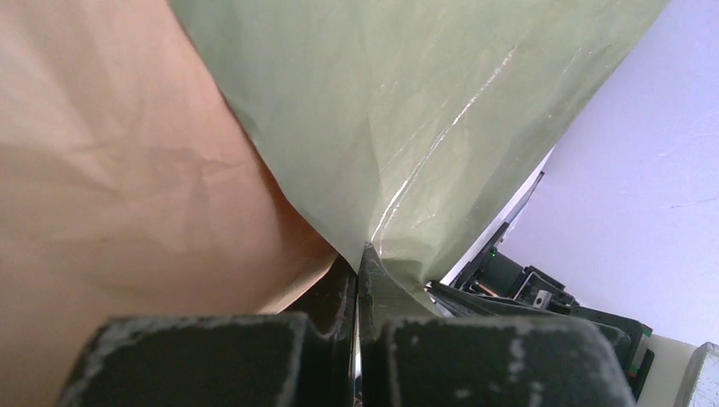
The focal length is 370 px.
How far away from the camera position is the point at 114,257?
7.0 cm

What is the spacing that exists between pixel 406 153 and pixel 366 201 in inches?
0.99

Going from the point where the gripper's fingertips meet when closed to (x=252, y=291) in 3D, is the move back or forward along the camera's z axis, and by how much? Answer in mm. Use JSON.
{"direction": "back", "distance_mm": 38}

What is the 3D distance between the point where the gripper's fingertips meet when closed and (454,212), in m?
0.073

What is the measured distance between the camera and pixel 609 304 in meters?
0.844

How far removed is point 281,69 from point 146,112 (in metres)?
0.030

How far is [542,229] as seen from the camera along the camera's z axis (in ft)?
2.844

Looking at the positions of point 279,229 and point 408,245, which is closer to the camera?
point 279,229

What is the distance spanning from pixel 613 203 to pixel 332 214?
2.680 feet

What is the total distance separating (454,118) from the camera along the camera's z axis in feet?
0.516

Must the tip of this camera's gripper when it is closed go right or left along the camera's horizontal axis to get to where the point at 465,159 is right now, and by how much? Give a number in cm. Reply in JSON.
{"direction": "right", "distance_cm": 5.4}

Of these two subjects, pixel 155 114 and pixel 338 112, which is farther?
pixel 338 112

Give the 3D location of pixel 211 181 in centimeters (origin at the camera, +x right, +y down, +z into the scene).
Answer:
(-3.3, -0.5, 7.9)

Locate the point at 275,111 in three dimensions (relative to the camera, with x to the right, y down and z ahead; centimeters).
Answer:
(-2.0, -2.2, 8.5)

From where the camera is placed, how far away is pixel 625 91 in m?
0.650

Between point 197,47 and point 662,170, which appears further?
point 662,170

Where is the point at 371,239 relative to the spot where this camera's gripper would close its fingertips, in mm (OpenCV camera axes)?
(6, -3, 7)

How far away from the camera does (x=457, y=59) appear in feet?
0.446

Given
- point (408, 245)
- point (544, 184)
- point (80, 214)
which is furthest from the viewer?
point (544, 184)

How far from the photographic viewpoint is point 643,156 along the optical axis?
67.7cm

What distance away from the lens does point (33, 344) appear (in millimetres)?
64

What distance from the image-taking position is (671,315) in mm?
769

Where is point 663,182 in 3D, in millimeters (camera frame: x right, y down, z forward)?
(566, -42, 675)

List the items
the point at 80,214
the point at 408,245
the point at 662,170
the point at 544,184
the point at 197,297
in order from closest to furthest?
1. the point at 80,214
2. the point at 197,297
3. the point at 408,245
4. the point at 662,170
5. the point at 544,184

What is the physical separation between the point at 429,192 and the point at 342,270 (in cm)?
7.9
